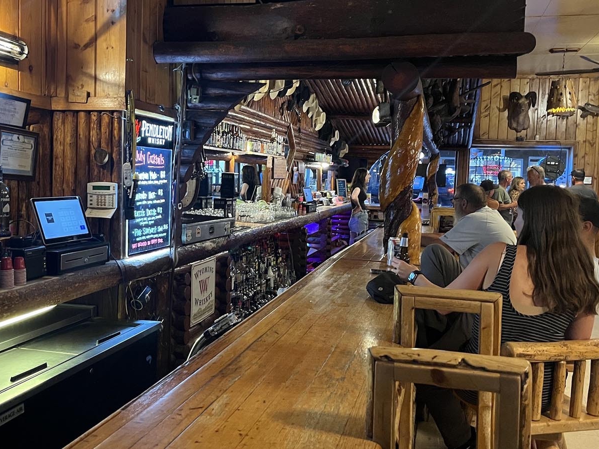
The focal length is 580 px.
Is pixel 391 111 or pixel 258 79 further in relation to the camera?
pixel 391 111

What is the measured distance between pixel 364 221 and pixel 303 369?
7.46m

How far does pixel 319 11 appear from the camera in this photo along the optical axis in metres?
3.62

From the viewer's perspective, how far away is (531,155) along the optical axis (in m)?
12.4

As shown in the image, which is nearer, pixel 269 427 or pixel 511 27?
pixel 269 427

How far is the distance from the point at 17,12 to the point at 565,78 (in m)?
9.31

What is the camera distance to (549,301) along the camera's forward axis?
6.86 ft

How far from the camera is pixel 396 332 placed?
2.29 metres

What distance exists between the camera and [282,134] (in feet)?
28.6

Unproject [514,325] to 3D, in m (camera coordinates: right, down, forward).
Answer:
(0.80, 0.38, 2.16)

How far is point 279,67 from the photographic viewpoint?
377cm

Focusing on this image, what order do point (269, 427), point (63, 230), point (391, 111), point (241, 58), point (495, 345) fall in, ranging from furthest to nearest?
1. point (391, 111)
2. point (241, 58)
3. point (63, 230)
4. point (495, 345)
5. point (269, 427)

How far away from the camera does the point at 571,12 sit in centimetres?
753

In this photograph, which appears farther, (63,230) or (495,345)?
(63,230)

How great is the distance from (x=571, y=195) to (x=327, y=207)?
270 inches

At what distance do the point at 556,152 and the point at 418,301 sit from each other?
1118 centimetres

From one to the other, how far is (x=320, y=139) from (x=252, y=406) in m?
9.34

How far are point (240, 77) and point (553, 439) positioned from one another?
114 inches

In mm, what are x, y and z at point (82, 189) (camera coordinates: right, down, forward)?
(-1350, -219, 3554)

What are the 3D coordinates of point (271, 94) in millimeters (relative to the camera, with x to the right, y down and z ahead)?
(-368, -1703, 7503)

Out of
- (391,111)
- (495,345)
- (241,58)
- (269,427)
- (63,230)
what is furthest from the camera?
(391,111)

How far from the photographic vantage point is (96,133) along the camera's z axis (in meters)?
3.52

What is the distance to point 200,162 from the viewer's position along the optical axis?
497cm
